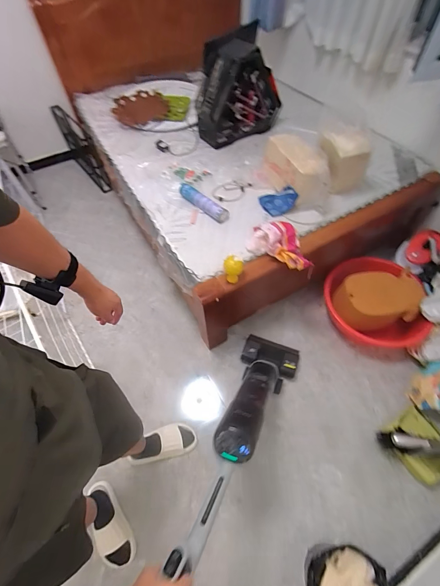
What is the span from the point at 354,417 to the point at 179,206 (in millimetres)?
1309

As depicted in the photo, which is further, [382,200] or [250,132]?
[250,132]

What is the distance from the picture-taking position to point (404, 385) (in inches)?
55.92

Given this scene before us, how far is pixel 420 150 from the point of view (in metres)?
1.537

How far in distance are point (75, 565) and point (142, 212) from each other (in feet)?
4.553

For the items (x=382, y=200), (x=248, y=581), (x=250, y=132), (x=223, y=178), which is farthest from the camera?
(x=250, y=132)

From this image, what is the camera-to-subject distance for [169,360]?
5.119 ft

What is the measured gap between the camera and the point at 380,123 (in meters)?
1.439

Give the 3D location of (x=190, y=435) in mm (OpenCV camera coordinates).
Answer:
(-132, 649, 1315)

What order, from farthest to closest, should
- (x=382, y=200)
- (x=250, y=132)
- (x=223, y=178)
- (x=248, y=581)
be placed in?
(x=250, y=132), (x=223, y=178), (x=382, y=200), (x=248, y=581)

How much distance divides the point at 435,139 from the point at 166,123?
1.554 meters

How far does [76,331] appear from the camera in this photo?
1640 mm

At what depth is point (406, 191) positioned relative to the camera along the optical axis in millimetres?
1457

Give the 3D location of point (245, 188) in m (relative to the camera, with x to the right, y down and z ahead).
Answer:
(0.131, -0.539, 1.493)

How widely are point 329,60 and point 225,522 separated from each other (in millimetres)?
2334

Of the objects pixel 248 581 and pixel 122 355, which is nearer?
pixel 248 581

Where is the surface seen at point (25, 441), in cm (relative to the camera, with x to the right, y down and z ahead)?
(-20.3, 15.4, 30.0)

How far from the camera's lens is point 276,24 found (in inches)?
66.54

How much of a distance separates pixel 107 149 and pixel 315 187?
1.341 m

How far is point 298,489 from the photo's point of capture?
119.7 centimetres

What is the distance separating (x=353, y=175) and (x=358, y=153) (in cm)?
9.4

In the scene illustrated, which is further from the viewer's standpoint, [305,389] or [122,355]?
[122,355]

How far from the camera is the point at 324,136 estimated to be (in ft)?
4.157
